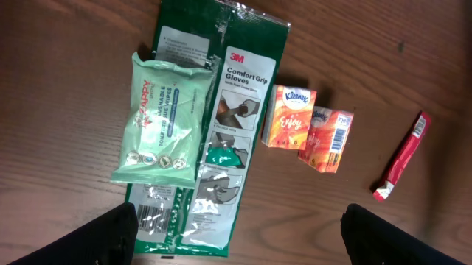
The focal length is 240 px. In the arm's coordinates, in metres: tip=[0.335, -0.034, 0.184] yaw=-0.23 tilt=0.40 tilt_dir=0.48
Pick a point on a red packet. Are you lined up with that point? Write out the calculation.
Red packet: pixel (418, 129)
Going straight down, the gripper lands at: (189, 135)
Offset right in the image ≈ 0.353 m
Offset up in the image ≈ -0.014 m (as if seen from straight overhead; perspective puts the point's pixel above the landing spot)
Image right, in the arm's axes = (cos(yaw), sin(yaw)) = (cos(-0.23), sin(-0.23)) = (0.974, -0.228)
Image up, in the arm's axes = (-sin(yaw), cos(yaw)) = (0.228, 0.974)
Move = offset right × image right + offset up × image up = 0.353 × (0.974, -0.228) + (-0.014) × (0.228, 0.974) = (0.341, -0.094) m
Goal = tip + move = (0.335, -0.034) + (0.341, -0.094) = (0.676, -0.128) m
Length of the move = √(0.341² + (-0.094)²) = 0.354 m
Lined up (within 0.02 m)? 0.354 ≥ 0.02, so no
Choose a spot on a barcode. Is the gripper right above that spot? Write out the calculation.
Barcode: pixel (153, 216)
Going straight down, the gripper lands at: (189, 135)
Offset right in the image ≈ -0.042 m
Offset up in the image ≈ -0.096 m
Image right, in the arm's axes = (cos(yaw), sin(yaw)) = (cos(-0.23), sin(-0.23)) = (0.974, -0.228)
Image up, in the arm's axes = (-sin(yaw), cos(yaw)) = (0.228, 0.974)
Move = offset right × image right + offset up × image up = -0.042 × (0.974, -0.228) + (-0.096) × (0.228, 0.974) = (-0.063, -0.084) m
Goal = tip + move = (0.335, -0.034) + (-0.063, -0.084) = (0.272, -0.118) m
Length of the move = √((-0.063)² + (-0.084)²) = 0.105 m
Lined up (within 0.02 m)? 0.105 ≥ 0.02, so no
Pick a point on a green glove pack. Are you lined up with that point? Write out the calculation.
Green glove pack: pixel (218, 37)
Going straight down, the gripper lands at: (189, 135)
Offset right in the image ≈ 0.036 m
Offset up in the image ≈ 0.102 m
Image right, in the arm's axes = (cos(yaw), sin(yaw)) = (cos(-0.23), sin(-0.23)) = (0.974, -0.228)
Image up, in the arm's axes = (-sin(yaw), cos(yaw)) = (0.228, 0.974)
Move = offset right × image right + offset up × image up = 0.036 × (0.974, -0.228) + 0.102 × (0.228, 0.974) = (0.058, 0.091) m
Goal = tip + move = (0.335, -0.034) + (0.058, 0.091) = (0.393, 0.057) m
Length of the move = √(0.058² + 0.091²) = 0.108 m
Lined up (within 0.02 m)? 0.108 ≥ 0.02, so no
